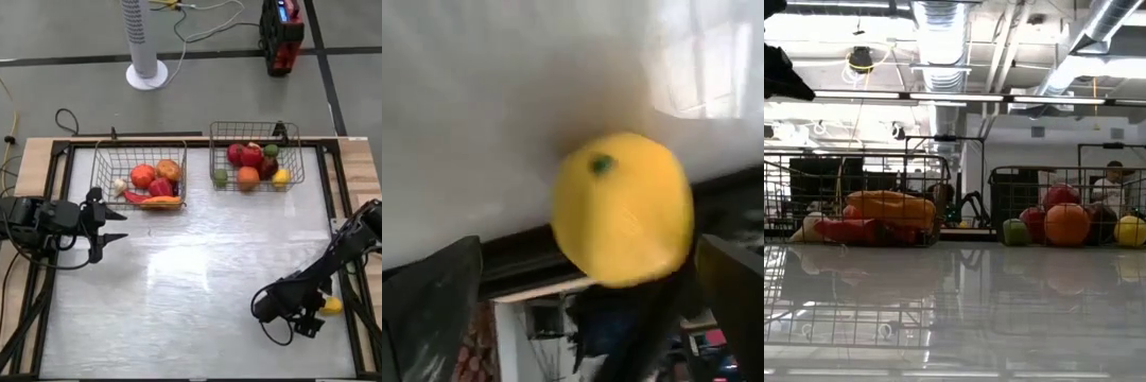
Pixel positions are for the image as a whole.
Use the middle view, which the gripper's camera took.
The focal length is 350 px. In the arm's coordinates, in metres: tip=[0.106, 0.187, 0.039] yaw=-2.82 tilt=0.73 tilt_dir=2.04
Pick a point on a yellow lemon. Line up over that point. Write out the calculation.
Yellow lemon: pixel (623, 207)
Going straight down, the gripper lands at: (566, 121)
Error right in the picture ≈ 0.012 m
Error up in the picture ≈ 0.005 m, ignoring height (the point only appears below the landing spot because of the viewpoint)
Picture right, in the arm's axes = (cos(yaw), sin(yaw)) = (cos(-2.82), sin(-2.82)) = (-0.949, -0.316)
Picture up, in the arm's axes = (-sin(yaw), cos(yaw)) = (0.316, -0.949)
Move = error right × picture right + error up × picture up = 0.012 × (-0.949, -0.316) + 0.005 × (0.316, -0.949) = (-0.010, -0.009) m
New position = tip + move = (0.106, 0.187) + (-0.010, -0.009) = (0.096, 0.178) m
Length of the move = √((-0.010)² + (-0.009)²) = 0.013 m
Already lined up (within 0.02 m)? 0.013 < 0.02, so yes
